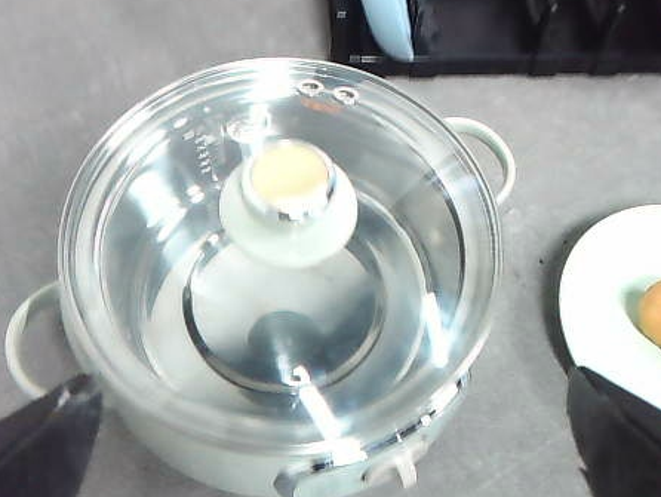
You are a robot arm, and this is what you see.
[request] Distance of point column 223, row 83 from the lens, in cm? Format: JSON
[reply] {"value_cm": 41.9}
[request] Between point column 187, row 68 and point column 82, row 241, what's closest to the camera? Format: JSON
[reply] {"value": "point column 82, row 241"}
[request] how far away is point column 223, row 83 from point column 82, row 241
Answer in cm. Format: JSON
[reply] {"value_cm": 13.0}
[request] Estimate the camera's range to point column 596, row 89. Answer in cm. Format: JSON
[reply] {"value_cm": 62.2}
